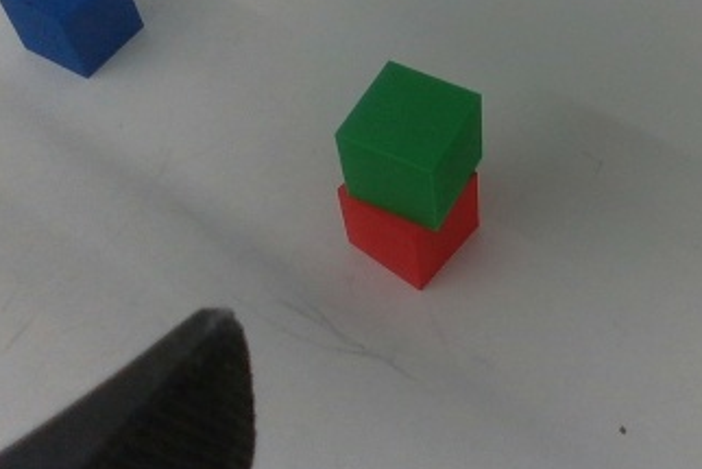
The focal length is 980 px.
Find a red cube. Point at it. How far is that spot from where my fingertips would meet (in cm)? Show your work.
Where the fingertips would meet: at (547, 384), depth ≈ 11.9 cm
Red cube: at (410, 247), depth ≈ 47.6 cm
Ahead = object depth - fingertip depth = 47.6 - 11.9 = 35.7 cm
Right of the fingertips ≈ -4.4 cm
Down from the fingertips ≈ 3.0 cm
Distance = √(ahead² + right² + down²) = √(35.7² + (-4.4)² + 3.0²) = 36.1 cm
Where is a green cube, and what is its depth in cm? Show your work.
Pixel: (410, 127)
Edge pixels: (382, 208), (435, 79)
Size in pixels = √((435 - 382)² + (208 - 79)²) = 139 px
Physical size ≈ 6.7 cm
Depth = focal length × physical size / size in pixels = 980 × 6.7 / 139 = 47.2 cm
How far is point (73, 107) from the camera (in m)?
0.575
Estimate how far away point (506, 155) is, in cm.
56.1
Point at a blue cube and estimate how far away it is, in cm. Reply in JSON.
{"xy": [68, 1], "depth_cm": 55.2}
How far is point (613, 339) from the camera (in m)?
0.491
